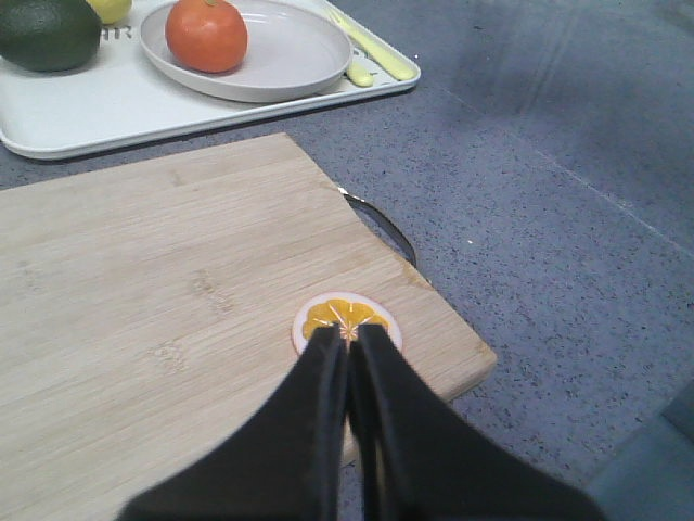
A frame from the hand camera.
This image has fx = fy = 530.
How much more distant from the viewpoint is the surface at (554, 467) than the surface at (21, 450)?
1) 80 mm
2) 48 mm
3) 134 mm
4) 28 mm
2)

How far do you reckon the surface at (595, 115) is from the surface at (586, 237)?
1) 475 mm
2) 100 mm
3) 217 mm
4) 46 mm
3)

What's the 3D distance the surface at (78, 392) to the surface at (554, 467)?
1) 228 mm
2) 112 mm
1)

